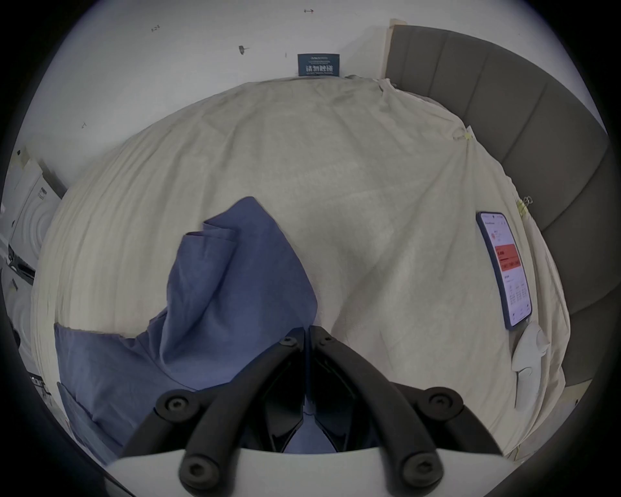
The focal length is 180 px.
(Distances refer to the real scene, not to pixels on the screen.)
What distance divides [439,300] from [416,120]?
37.7 centimetres

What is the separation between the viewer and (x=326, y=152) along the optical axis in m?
0.238

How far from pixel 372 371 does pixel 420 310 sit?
0.373ft

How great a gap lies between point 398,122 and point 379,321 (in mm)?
364

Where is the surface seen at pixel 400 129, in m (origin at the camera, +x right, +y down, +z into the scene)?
(0.167, -0.222, 0.270)

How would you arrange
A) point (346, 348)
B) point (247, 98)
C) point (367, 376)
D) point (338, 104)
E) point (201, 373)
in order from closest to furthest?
1. point (367, 376)
2. point (346, 348)
3. point (201, 373)
4. point (338, 104)
5. point (247, 98)

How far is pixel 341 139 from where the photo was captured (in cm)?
25.5

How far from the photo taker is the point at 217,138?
280 millimetres

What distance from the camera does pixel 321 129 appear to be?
0.271m

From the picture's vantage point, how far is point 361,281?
0.158 meters

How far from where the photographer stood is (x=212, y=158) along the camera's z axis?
247mm

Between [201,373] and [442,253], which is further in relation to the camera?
[442,253]

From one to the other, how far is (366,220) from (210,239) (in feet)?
0.529

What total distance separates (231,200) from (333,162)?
0.462 feet

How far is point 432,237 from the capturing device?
17.2cm

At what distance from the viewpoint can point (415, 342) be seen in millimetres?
133

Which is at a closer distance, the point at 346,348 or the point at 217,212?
the point at 346,348

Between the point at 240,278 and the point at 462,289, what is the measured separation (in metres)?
0.226

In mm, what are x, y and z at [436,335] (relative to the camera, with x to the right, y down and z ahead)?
(118, 81, 133)

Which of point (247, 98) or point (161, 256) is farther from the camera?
point (247, 98)

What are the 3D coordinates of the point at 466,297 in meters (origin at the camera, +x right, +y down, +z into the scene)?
(0.165, 0.052, 0.145)

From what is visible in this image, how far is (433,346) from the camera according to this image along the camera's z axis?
12.9cm

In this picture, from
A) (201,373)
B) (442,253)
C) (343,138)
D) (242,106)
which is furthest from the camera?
(242,106)
